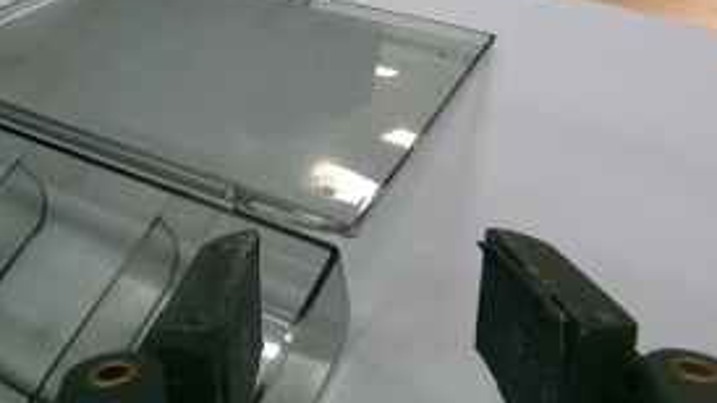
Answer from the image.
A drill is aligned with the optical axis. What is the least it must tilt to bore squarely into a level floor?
around 35 degrees

